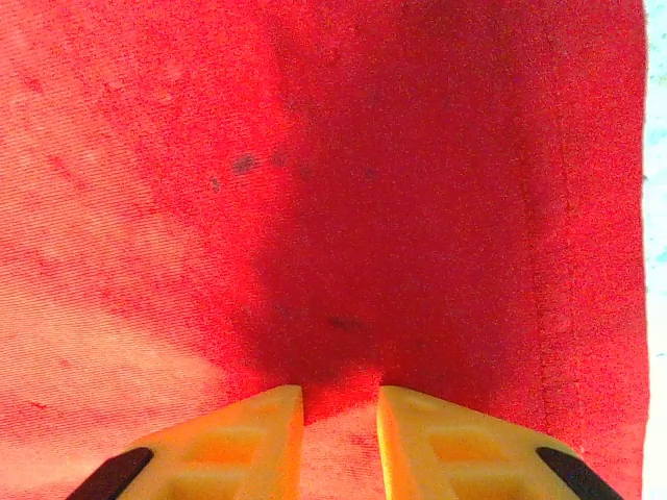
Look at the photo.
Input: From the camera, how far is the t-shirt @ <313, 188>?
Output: ~7.3 centimeters
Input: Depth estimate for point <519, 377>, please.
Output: ~8.2 centimeters
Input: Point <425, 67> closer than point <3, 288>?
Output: yep
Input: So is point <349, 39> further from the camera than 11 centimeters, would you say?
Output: nope
